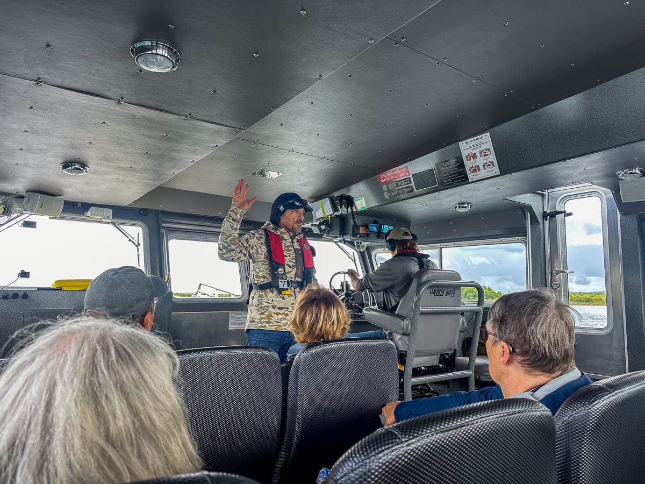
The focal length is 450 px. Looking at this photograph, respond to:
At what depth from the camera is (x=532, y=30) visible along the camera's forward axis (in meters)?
2.22

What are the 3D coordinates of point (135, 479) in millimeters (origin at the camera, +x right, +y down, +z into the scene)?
(-221, 280, 529)

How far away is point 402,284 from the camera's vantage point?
3.66m

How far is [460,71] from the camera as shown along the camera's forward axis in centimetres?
263

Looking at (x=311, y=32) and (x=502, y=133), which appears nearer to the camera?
(x=311, y=32)

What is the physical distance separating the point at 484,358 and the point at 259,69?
3.85m

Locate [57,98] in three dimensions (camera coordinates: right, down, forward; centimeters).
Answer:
(-153, -83, 259)

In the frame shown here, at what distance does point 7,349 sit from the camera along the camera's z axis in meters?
3.39

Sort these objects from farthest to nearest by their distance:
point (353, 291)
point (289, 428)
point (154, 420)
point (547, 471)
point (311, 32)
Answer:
1. point (353, 291)
2. point (311, 32)
3. point (289, 428)
4. point (547, 471)
5. point (154, 420)

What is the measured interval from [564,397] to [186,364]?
3.69 feet

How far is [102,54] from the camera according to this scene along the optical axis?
2.11m

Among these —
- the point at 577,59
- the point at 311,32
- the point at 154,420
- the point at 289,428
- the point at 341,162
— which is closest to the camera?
the point at 154,420

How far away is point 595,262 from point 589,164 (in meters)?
1.59

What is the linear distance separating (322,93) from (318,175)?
70.6 inches

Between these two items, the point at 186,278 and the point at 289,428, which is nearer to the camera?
the point at 289,428

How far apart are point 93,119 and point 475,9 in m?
2.36

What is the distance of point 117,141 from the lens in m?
3.29

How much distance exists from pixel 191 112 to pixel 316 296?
1395 millimetres

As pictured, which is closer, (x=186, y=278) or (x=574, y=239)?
(x=574, y=239)

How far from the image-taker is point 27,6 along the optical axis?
5.73 feet

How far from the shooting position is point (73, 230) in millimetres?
5117

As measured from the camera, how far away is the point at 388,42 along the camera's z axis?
91.5 inches

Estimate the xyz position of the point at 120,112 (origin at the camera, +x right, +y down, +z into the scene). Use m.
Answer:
(-1.26, -0.80, 2.79)
